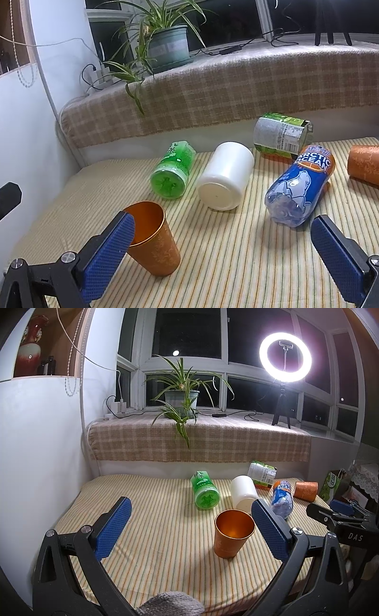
- Length of the straight line joining the green carton at (283, 136) and the white cup at (226, 175)? Reply in plain English.
- distance from the green carton at (283, 136) to the white cup at (226, 175) is roughly 13.7 centimetres
- What distance is the blue Arctic Ocean bottle at (300, 187) from the camera at? Reply in plain English.
- The blue Arctic Ocean bottle at (300, 187) appears at a camera distance of 23.4 centimetres.
- Estimate how far from the lens the plaid-covered sill at (237, 91) is. Reply in plain English.
- In this image, the depth of the plaid-covered sill at (237, 91) is roughly 42.9 centimetres.
